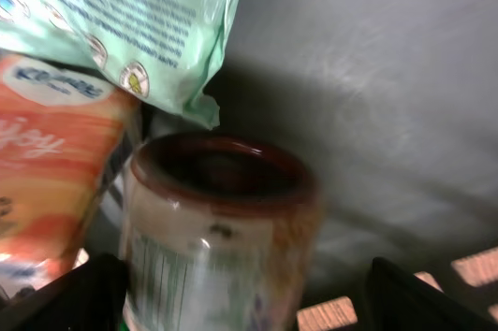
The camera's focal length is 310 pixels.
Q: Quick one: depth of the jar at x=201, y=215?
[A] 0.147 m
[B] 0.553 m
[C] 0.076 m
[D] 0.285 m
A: C
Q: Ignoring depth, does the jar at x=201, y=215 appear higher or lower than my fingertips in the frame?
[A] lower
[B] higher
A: B
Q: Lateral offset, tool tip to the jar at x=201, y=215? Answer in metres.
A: left: 0.010 m
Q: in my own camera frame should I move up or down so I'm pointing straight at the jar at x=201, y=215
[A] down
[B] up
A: B
